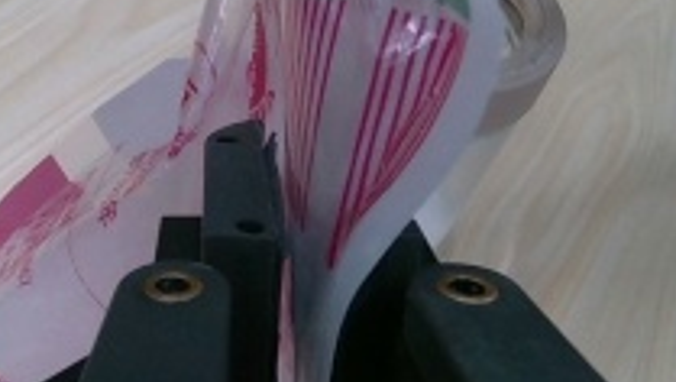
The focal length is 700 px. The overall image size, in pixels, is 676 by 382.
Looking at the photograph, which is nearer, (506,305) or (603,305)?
(506,305)

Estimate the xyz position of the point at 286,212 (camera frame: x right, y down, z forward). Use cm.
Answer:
(-0.7, 0.3, 9.1)

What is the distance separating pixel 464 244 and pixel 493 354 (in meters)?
0.195

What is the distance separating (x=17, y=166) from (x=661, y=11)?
0.340 m

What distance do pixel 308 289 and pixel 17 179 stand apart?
0.174 m

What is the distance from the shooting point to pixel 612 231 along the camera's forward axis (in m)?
0.285

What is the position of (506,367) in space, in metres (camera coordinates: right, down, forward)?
(0.015, 0.016, 0.065)

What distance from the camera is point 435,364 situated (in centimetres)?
6.8

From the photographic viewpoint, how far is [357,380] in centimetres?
8.3

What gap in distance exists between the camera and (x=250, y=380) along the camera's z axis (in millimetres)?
84

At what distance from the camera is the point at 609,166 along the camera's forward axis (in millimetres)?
309

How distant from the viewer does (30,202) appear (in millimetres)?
220

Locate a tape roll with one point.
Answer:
(519,37)

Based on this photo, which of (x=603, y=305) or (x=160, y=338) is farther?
(x=603, y=305)

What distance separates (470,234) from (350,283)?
0.613 feet

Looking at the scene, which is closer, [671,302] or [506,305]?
[506,305]

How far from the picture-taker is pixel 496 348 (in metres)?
0.068

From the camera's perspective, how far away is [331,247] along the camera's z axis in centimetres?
8.5
